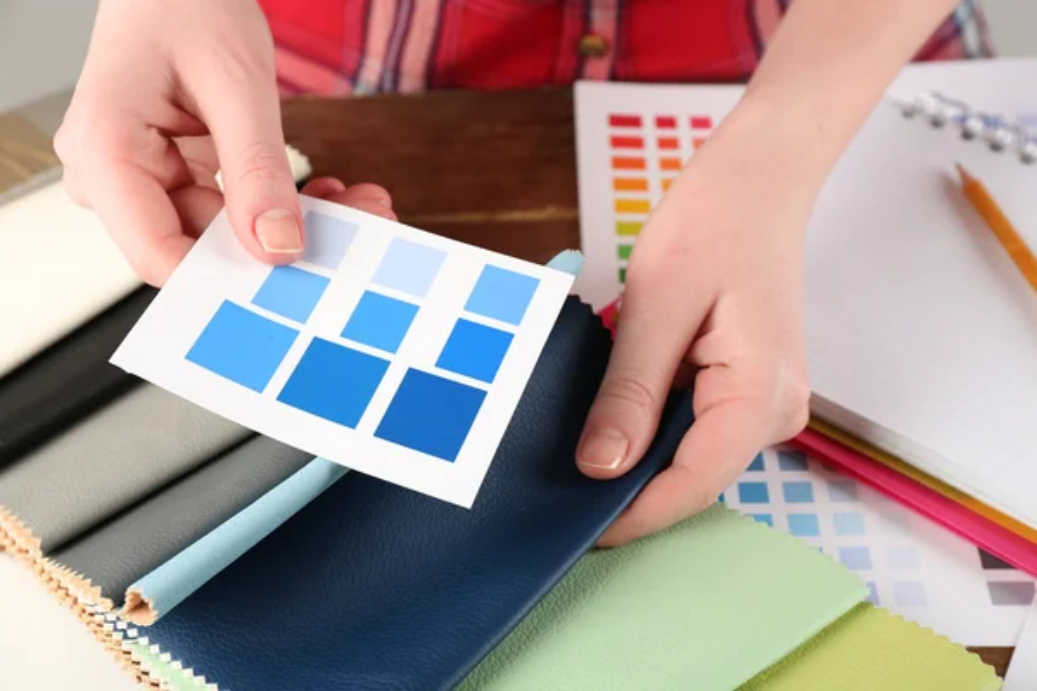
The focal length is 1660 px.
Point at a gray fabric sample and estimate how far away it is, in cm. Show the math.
Position in the image: (178, 515)
Edge pixels: (82, 574), (296, 450)
Span in the image = sqrt((296 - 82)^2 + (574 - 450)^2) = 247 px
Physical span: about 9.1 cm
Distance = focal length * physical span / span in the image = 1660 * 9.1 / 247 = 61.2 cm
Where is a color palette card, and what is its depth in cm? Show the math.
Position in the image: (355, 346)
Edge pixels: (140, 322), (534, 363)
Span in the image = sqrt((534 - 140)^2 + (363 - 322)^2) = 396 px
Physical span: about 14.6 cm
Distance = focal length * physical span / span in the image = 1660 * 14.6 / 396 = 61.2 cm
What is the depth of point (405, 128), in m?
0.902
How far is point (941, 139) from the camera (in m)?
0.914
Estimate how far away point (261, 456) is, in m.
0.636
